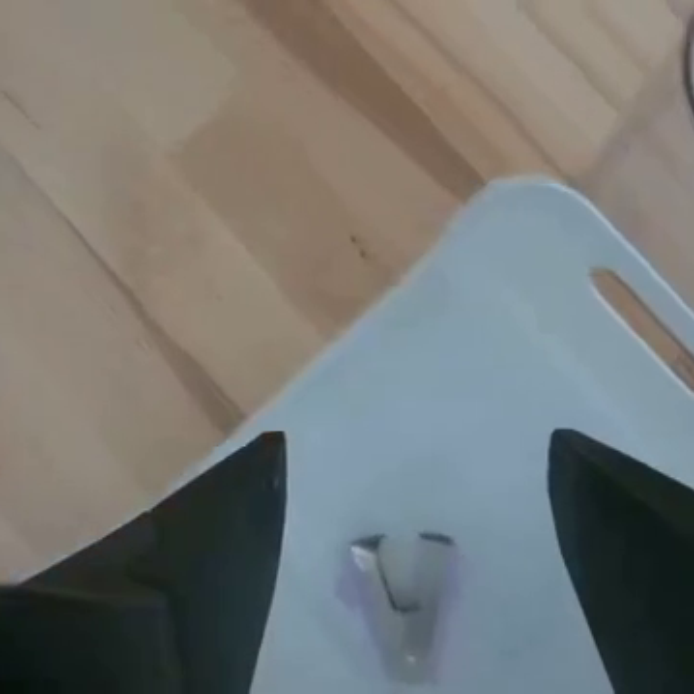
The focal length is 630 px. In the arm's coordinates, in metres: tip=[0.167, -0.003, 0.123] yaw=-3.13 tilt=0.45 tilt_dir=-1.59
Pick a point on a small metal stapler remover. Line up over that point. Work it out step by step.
Small metal stapler remover: at (403, 571)
Where the gripper would land: (386, 429)
Gap right in the image ≈ 0.006 m
Gap up in the image ≈ -0.052 m
Image right, in the arm's axes = (cos(yaw), sin(yaw)) = (cos(-3.13), sin(-3.13)) = (-1.000, -0.012)
Image up, in the arm's axes = (-sin(yaw), cos(yaw)) = (0.012, -1.000)
Move = gap right × image right + gap up × image up = 0.006 × (-1.000, -0.012) + (-0.052) × (0.012, -1.000) = (-0.007, 0.052) m
Goal = tip + move = (0.167, -0.003) + (-0.007, 0.052) = (0.160, 0.049) m
Length of the move = √((-0.007)² + 0.052²) = 0.052 m
Lined up already (within 0.02 m)? 0.052 ≥ 0.02, so no
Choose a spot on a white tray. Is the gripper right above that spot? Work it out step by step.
White tray: at (563, 366)
Where the gripper would land: (386, 429)
Gap right in the image ≈ 0.066 m
Gap up in the image ≈ 0.024 m
Image right, in the arm's axes = (cos(yaw), sin(yaw)) = (cos(-3.13), sin(-3.13)) = (-1.000, -0.012)
Image up, in the arm's axes = (-sin(yaw), cos(yaw)) = (0.012, -1.000)
Move = gap right × image right + gap up × image up = 0.066 × (-1.000, -0.012) + 0.024 × (0.012, -1.000) = (-0.066, -0.025) m
Goal = tip + move = (0.167, -0.003) + (-0.066, -0.025) = (0.101, -0.028) m
Length of the move = √((-0.066)² + (-0.025)²) = 0.071 m
Lined up (within 0.02 m)? 0.071 ≥ 0.02, so no
